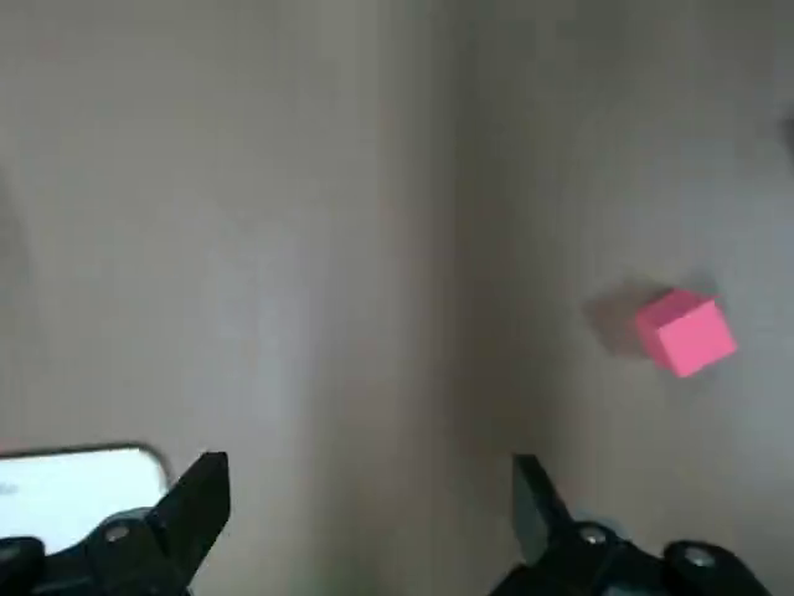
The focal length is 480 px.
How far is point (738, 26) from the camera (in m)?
0.468
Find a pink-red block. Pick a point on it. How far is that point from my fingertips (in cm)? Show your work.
Where the fingertips would meet: pixel (373, 461), depth ~ 15.6 cm
Pink-red block: pixel (685, 332), depth ~ 46.3 cm
Ahead = object depth - fingertip depth = 46.3 - 15.6 = 30.7 cm
Right of the fingertips ~ 28.6 cm
Down from the fingertips ~ -2.4 cm
Total distance = sqrt(ahead**2 + right**2 + down**2) = sqrt(30.7**2 + 28.6**2 + (-2.4)**2) = 42.0 cm
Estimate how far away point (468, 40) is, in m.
0.472
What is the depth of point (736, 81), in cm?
47.8
